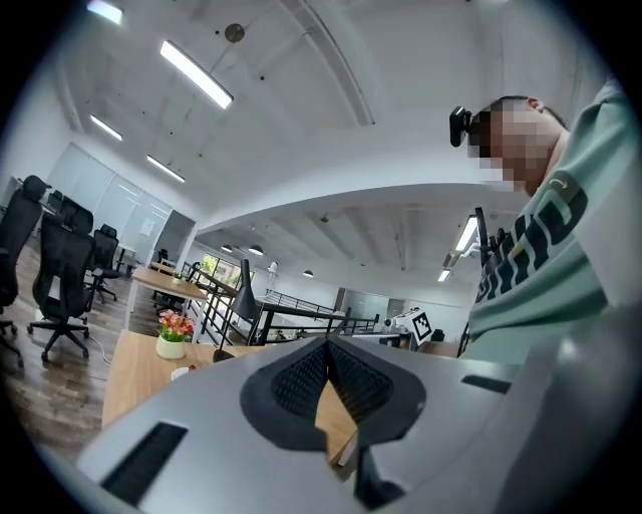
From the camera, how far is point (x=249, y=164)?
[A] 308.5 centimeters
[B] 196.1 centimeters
A
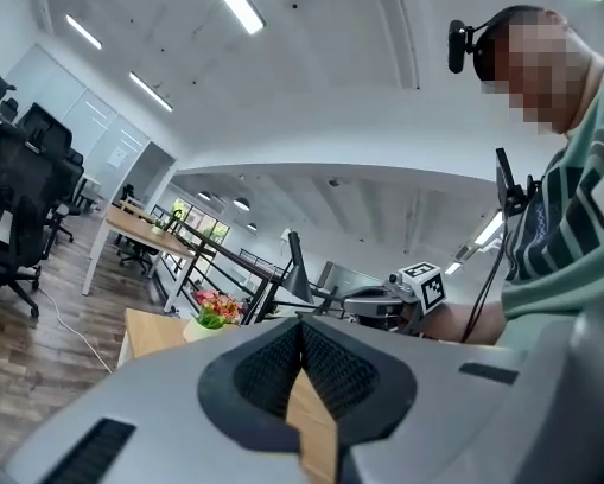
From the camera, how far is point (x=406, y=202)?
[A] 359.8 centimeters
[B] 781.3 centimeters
A
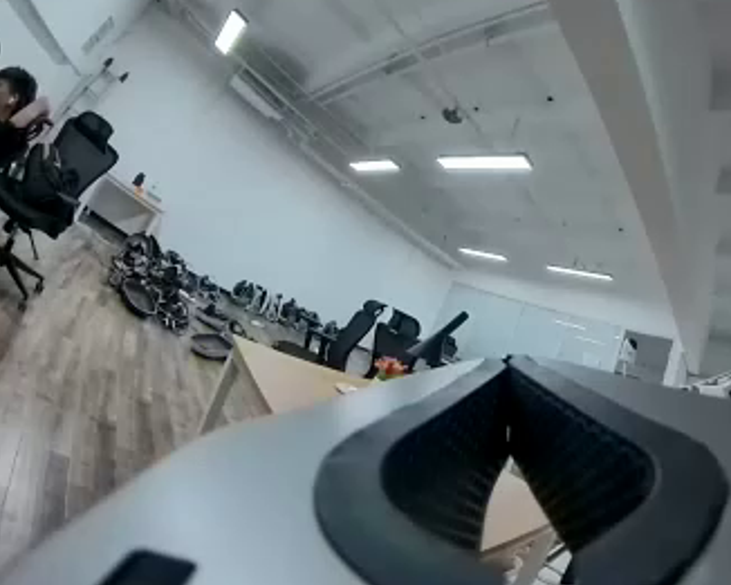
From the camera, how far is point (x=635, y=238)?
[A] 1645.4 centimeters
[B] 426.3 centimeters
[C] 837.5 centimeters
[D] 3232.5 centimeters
B
